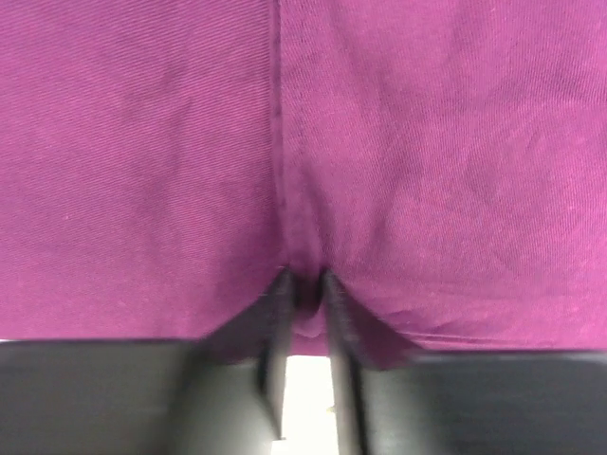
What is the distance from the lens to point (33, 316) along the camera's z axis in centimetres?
14.7

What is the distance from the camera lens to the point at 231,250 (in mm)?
140

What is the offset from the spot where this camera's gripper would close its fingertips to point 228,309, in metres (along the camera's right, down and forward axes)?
(-0.032, 0.013, 0.002)

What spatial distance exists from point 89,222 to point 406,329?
0.128 m

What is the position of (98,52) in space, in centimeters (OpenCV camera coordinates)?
(-6.4, -5.4, 11.0)

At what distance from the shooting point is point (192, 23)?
0.106m

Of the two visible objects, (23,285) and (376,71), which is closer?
(376,71)

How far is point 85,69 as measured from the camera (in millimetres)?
112

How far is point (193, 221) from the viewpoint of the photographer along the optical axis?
0.446 ft

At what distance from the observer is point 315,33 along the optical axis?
0.107 metres

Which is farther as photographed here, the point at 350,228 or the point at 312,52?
the point at 350,228

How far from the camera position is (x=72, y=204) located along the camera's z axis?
0.130 meters

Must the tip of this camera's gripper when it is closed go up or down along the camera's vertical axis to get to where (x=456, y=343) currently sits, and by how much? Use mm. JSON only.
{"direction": "down", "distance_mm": 29}

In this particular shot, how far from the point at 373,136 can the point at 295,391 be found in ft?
0.435

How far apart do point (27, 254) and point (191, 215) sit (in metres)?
0.064

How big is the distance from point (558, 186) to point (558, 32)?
0.158 feet

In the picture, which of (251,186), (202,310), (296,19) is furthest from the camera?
(202,310)

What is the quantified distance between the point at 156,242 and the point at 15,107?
0.197 ft

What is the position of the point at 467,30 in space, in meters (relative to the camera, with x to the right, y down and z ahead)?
(0.045, -0.059, 0.107)

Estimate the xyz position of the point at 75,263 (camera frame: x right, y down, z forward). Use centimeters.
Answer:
(-8.9, 1.2, 14.0)

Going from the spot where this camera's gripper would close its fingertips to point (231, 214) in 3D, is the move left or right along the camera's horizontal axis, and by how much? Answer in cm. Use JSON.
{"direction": "left", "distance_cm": 2.7}

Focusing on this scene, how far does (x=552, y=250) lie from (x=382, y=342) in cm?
9.6

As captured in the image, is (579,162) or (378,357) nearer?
(378,357)

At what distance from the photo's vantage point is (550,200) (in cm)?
12.8

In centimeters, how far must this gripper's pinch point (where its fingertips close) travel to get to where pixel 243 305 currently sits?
2.8

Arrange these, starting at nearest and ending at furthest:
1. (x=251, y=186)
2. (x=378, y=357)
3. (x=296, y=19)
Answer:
(x=378, y=357), (x=296, y=19), (x=251, y=186)

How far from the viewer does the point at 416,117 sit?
11.7cm
